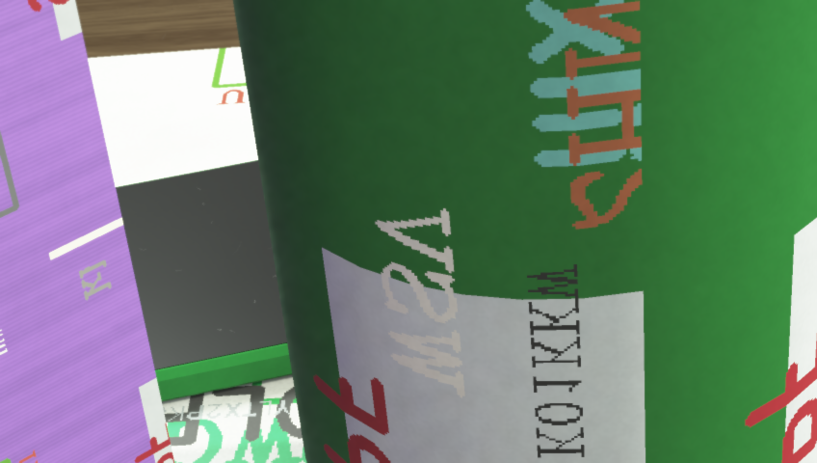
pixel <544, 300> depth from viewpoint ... 21.9 centimetres
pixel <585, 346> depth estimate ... 22.3 centimetres
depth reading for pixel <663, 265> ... 21.8 centimetres
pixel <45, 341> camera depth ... 19.9 centimetres
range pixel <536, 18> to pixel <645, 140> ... 2.1 centimetres
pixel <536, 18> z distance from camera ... 19.7 centimetres
